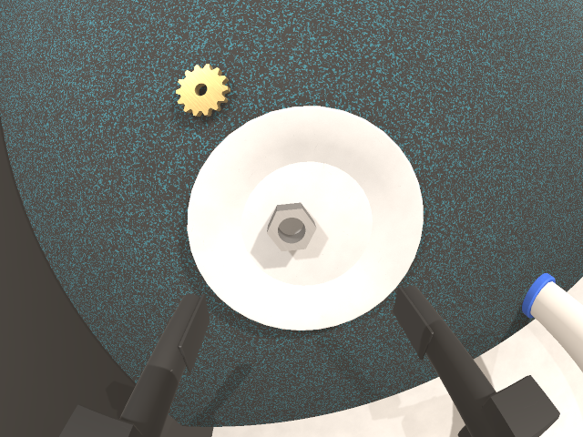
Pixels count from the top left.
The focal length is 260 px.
Question: Compared with the gear near (195, 86), is the plate near (337, 195) farther from the camera?
Answer: yep

Question: Report the depth value at the nut near (294, 238). Measure in centimetres.
Answer: about 23.7 centimetres

Question: between the point at (461, 90) and the point at (510, 296) which is further from camera
Answer: the point at (510, 296)

Question: At what distance from the camera does the point at (565, 235) appear (centimetres)?
Answer: about 27.8 centimetres

Question: Please tell me the depth of the point at (79, 92) as seen from the camera. Measure in centimetres.
Answer: about 19.0 centimetres

